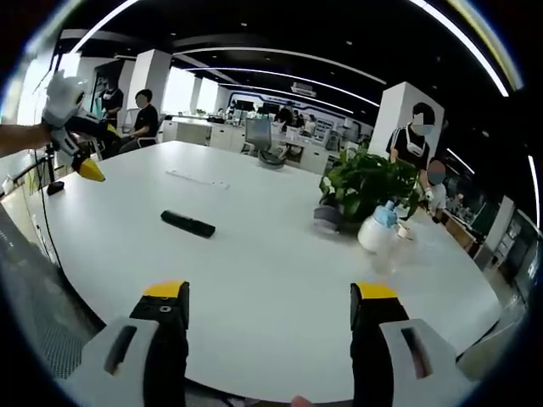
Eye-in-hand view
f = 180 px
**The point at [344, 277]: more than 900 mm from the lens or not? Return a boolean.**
false

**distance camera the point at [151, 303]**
70 mm

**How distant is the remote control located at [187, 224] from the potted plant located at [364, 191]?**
500 mm

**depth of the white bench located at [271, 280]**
328 mm

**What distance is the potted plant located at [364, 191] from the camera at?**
481 mm

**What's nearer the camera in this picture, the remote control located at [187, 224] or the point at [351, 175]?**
the remote control located at [187, 224]

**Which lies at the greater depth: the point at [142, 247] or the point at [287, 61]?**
the point at [287, 61]

